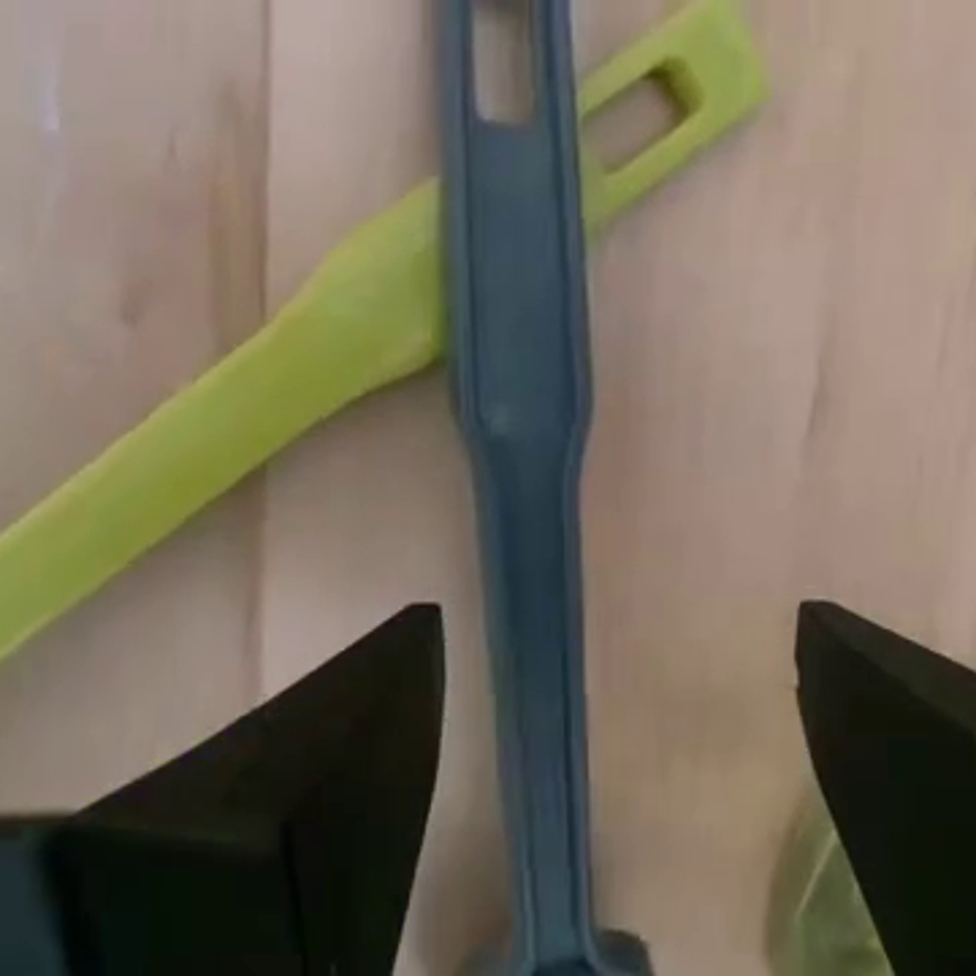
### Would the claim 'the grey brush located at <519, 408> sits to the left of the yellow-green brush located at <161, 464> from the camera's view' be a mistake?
yes

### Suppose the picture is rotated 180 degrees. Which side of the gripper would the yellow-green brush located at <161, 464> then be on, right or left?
right

